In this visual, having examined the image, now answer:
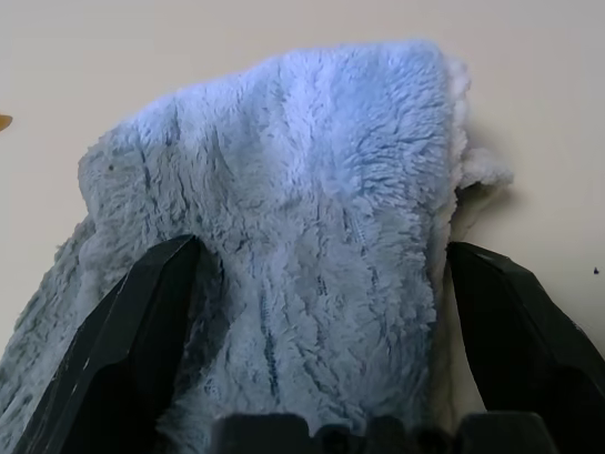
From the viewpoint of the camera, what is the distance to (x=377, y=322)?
8.8cm

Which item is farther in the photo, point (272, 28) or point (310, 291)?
point (272, 28)

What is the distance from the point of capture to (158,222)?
114 millimetres

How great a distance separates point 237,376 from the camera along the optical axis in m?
0.092

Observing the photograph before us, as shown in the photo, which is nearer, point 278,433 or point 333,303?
point 278,433

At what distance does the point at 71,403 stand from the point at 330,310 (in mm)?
50

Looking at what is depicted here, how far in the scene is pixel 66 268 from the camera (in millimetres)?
120

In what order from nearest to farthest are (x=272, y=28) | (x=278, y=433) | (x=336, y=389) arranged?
(x=278, y=433) < (x=336, y=389) < (x=272, y=28)

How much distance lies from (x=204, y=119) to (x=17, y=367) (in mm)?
82

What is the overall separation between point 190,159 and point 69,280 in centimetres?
4.7

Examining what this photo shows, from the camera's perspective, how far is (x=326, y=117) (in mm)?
105

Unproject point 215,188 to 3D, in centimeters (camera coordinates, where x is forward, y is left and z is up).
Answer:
(11.2, 2.2, 1.0)

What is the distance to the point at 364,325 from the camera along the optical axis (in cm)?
8.8

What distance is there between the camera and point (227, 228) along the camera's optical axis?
0.351 feet

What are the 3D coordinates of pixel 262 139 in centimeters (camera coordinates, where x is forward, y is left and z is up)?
(11.2, 1.0, 2.3)

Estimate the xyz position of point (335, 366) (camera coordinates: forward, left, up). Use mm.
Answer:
(88, -7, -28)

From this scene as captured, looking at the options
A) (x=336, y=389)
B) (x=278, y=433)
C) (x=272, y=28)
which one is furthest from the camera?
(x=272, y=28)

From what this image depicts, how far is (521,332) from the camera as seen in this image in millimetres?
82

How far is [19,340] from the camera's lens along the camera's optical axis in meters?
0.115

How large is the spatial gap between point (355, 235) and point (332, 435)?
0.043 meters

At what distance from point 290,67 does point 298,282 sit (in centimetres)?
5.8
